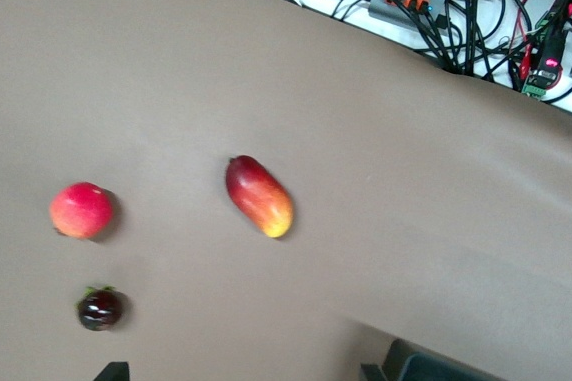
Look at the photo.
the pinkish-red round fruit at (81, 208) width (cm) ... 8.1
